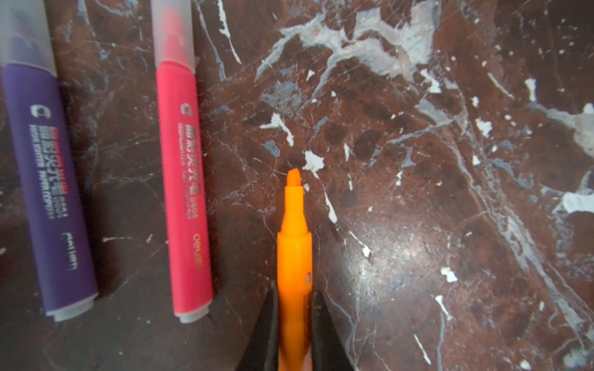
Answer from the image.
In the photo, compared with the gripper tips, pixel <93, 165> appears higher.
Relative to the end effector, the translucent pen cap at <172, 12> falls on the left.
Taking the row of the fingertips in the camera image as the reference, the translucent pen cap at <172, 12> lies above it.
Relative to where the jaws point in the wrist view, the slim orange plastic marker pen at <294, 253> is 28 mm up.
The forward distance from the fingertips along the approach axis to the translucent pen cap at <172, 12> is 46 mm.
